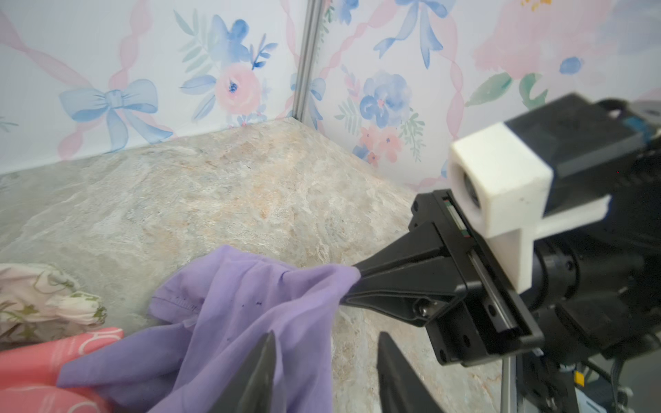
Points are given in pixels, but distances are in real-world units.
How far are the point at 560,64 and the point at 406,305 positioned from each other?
573 mm

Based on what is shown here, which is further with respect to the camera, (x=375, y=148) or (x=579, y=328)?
(x=375, y=148)

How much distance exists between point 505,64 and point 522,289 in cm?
55.4

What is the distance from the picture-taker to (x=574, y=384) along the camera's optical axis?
0.325m

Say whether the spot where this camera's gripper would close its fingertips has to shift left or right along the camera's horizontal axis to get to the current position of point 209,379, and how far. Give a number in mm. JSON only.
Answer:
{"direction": "left", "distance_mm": 57}

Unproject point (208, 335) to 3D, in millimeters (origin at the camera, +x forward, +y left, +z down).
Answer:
(164, 83, 82)

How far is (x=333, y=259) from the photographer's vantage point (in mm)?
383

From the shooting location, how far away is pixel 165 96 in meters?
0.482

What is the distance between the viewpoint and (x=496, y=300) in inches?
4.99

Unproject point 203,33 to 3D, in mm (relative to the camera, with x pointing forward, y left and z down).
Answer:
(480, 254, -348)

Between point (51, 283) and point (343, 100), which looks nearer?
point (51, 283)

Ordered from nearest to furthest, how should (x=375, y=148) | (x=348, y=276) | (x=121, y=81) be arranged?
(x=348, y=276) → (x=121, y=81) → (x=375, y=148)

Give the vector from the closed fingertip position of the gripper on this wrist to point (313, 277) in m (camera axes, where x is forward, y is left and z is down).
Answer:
(0.057, 0.007, -0.010)

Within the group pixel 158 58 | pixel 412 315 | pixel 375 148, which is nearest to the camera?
pixel 412 315

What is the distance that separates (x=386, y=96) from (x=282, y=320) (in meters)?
0.667

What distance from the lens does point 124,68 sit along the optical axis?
410mm

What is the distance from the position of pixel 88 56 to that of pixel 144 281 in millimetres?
361

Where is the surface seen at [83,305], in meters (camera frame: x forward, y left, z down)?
(0.190, 0.199, 0.072)

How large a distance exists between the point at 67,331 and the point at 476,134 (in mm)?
321

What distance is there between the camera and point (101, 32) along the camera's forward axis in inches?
14.50

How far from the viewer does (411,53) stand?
22.50 inches

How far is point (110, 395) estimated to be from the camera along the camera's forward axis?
17.7 cm

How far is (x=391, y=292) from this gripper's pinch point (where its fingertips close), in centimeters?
6.5

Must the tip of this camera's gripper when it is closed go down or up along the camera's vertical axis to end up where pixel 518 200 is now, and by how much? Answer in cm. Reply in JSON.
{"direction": "up", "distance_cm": 5.4}

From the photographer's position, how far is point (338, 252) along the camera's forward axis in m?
0.397

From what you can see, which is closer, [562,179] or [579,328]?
[562,179]

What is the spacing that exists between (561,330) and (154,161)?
691mm
